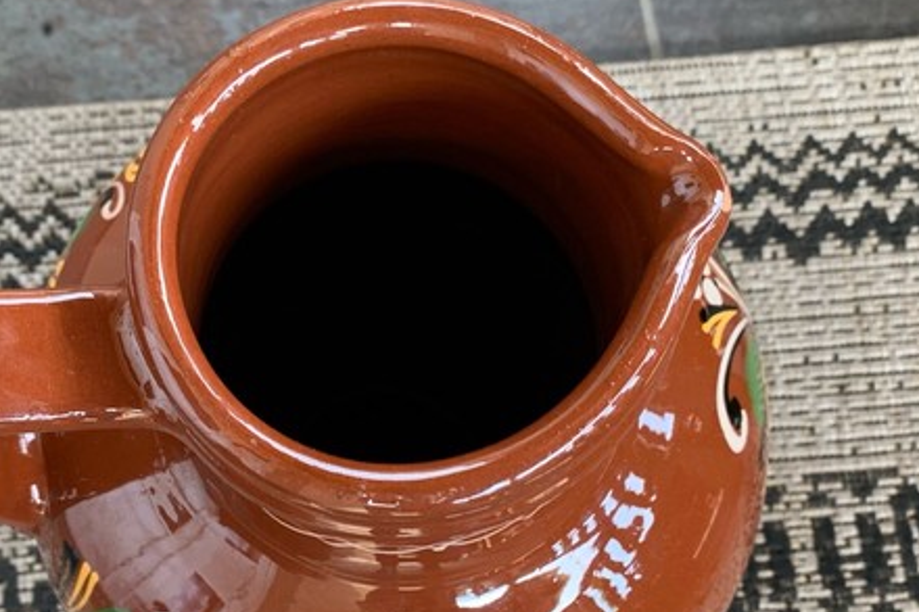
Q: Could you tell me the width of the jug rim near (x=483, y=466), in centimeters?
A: About 11.2 cm across.
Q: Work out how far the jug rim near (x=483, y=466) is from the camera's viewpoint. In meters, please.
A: 0.460 m.
